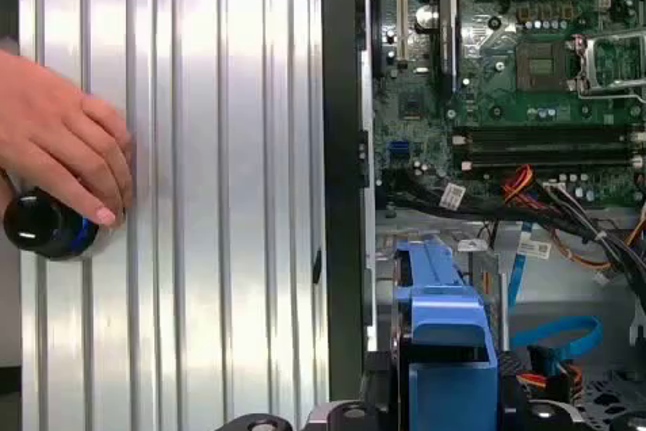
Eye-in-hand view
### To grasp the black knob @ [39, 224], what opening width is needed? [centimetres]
4

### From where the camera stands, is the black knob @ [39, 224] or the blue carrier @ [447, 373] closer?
blue carrier

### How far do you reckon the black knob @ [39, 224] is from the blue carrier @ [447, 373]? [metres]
0.41

